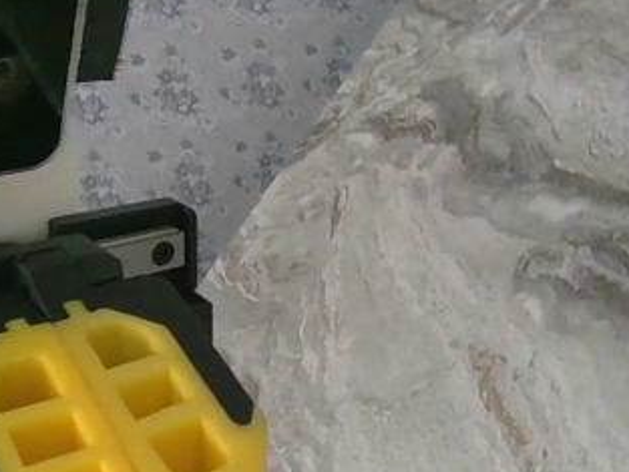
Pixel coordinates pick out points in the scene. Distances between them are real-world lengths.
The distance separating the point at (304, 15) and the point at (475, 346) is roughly 0.428 meters.
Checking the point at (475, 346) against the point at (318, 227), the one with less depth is the point at (475, 346).
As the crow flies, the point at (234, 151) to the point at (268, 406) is 0.300 meters.
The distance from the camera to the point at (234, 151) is 0.749 meters.
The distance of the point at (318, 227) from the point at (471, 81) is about 0.153 meters.
